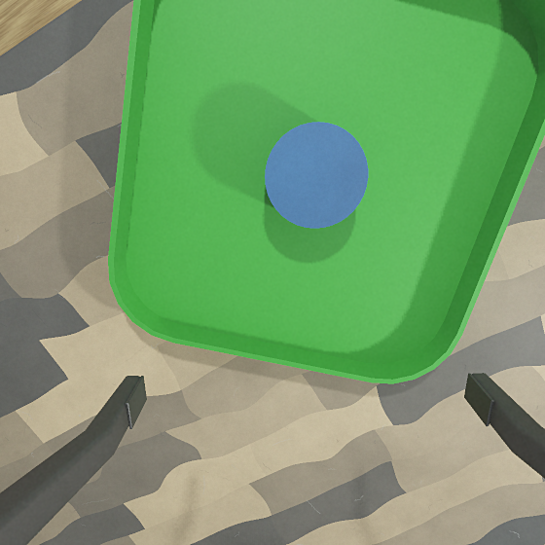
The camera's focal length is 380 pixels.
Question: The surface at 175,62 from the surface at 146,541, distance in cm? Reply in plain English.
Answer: They're about 39.5 centimetres apart.

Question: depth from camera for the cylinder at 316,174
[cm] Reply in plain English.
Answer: Maybe 21.9 centimetres.

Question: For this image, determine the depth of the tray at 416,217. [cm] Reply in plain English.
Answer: Depth: 25.6 centimetres.

